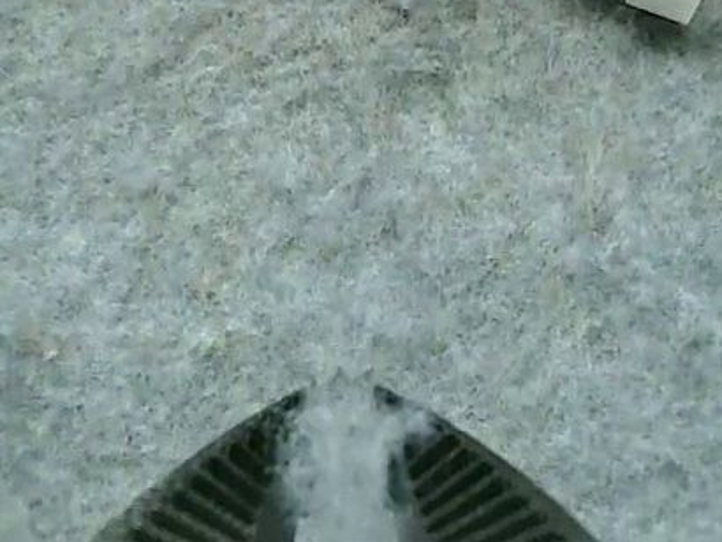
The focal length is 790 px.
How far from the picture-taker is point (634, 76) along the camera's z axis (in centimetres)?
19.8

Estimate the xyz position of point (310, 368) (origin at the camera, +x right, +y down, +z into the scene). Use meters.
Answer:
(-0.011, 0.021, 0.172)

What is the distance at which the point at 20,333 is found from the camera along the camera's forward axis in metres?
0.17

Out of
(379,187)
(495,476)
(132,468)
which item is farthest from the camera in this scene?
(379,187)

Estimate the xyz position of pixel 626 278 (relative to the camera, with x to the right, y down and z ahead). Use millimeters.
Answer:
(60, 2, 179)

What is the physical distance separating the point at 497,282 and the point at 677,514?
6.1 centimetres

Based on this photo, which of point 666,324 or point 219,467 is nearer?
point 219,467

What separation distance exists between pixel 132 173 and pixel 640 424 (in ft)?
0.42

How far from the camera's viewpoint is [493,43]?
201 millimetres

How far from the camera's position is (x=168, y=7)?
0.20 m

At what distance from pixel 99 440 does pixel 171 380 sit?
1.9 cm

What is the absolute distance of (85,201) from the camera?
18.6 cm

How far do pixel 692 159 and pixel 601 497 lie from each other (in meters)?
0.08

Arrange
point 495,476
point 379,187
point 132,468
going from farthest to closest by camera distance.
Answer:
point 379,187 > point 132,468 > point 495,476

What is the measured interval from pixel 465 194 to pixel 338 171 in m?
0.03

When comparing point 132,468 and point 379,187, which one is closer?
point 132,468

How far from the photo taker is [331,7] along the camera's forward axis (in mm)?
204

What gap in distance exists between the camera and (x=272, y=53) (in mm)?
200

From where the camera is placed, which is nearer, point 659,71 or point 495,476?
point 495,476

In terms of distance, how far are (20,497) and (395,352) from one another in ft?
0.27

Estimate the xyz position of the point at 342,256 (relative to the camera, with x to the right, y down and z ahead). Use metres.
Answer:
(-0.004, -0.003, 0.181)

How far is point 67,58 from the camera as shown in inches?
7.85

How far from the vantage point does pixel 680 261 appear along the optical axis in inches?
7.12
